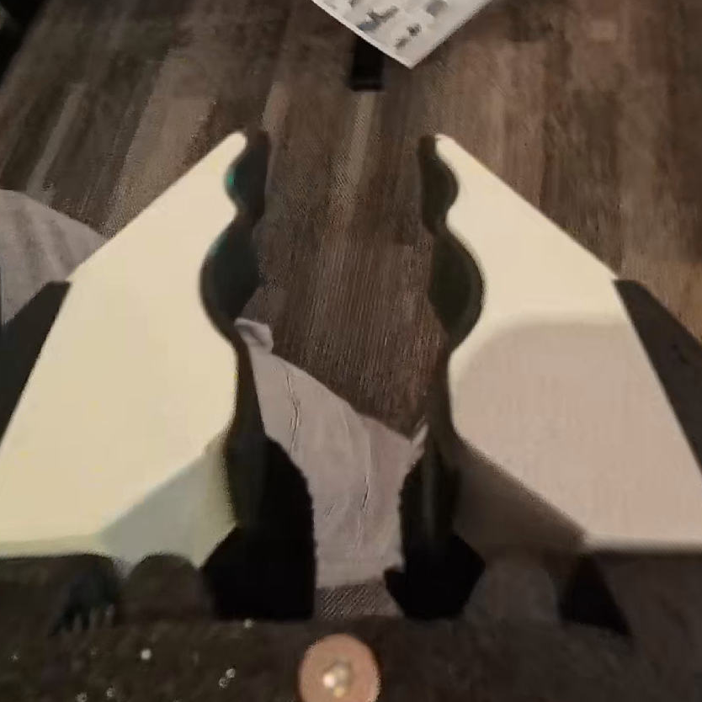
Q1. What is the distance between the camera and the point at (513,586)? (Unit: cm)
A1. 6.4 cm

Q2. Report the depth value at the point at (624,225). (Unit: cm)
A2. 120.3 cm

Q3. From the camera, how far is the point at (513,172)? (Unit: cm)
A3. 128.2 cm

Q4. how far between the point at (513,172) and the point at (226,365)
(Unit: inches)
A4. 51.1 in

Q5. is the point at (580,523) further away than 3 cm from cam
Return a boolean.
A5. True

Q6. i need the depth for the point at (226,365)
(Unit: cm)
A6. 8.3 cm

